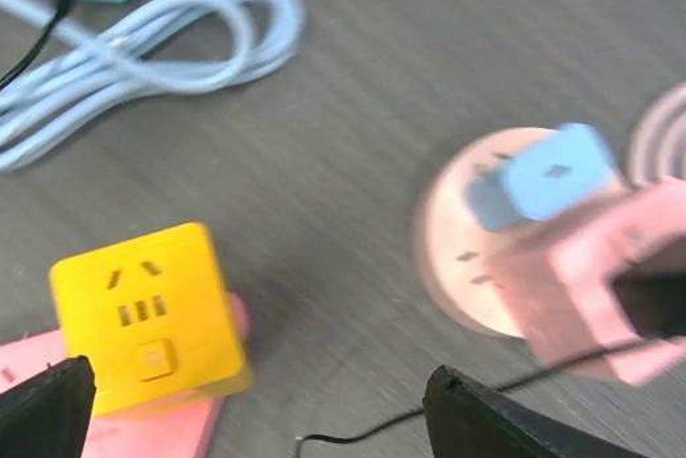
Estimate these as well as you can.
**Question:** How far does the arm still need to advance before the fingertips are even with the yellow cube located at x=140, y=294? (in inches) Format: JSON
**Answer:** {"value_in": 2.1}

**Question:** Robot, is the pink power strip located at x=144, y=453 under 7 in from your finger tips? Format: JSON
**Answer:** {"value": true}

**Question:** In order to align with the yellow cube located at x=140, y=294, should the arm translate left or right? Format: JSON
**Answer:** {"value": "left"}

